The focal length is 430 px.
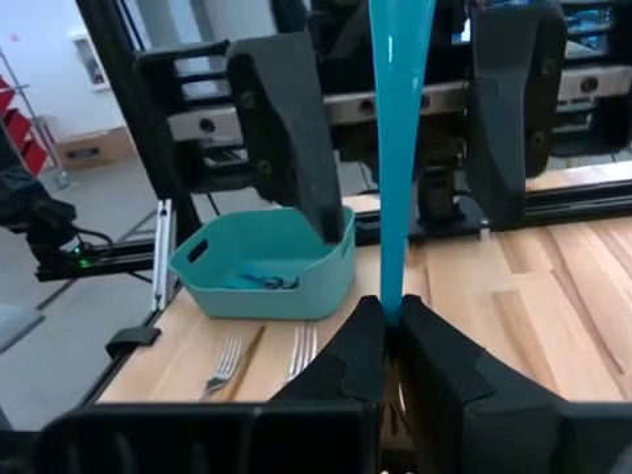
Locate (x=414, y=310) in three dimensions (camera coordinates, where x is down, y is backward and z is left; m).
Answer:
(0.016, -0.095, -0.022)

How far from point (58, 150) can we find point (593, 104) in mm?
5476

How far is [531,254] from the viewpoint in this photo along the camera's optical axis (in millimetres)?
485

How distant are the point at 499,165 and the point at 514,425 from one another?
71mm

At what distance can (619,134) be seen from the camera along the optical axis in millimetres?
158

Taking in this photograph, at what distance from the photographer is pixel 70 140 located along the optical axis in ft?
15.59

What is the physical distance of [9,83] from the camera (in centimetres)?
441.7

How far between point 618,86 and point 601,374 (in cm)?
26.8

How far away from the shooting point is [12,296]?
258.9 cm

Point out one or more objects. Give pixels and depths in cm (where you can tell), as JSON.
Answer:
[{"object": "blue handle", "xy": [391, 285], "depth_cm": 9.4}, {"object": "blue-handled fork", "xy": [399, 119]}]

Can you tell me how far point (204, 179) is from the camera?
0.610ft

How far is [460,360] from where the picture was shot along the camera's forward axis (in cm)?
6.9

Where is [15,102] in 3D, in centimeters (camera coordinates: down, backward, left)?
(-132.9, -446.5, 294.3)

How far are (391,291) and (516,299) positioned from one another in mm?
382

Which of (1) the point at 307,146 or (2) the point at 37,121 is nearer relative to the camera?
(1) the point at 307,146

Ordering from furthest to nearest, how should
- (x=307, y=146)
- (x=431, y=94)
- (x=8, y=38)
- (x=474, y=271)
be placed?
(x=8, y=38) > (x=474, y=271) > (x=431, y=94) > (x=307, y=146)

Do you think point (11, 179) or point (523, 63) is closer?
point (523, 63)

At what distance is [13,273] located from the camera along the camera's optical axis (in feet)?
9.48
